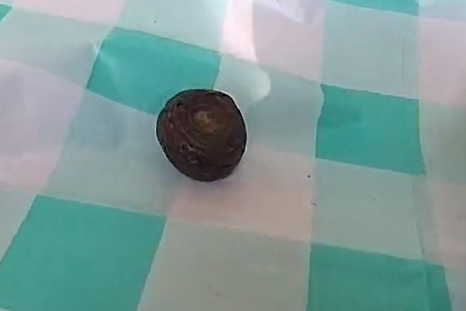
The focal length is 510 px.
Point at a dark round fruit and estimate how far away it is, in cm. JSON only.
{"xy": [200, 126], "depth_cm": 20.4}
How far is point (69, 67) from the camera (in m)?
0.209
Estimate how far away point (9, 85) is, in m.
0.195
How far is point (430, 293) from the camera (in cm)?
18.3
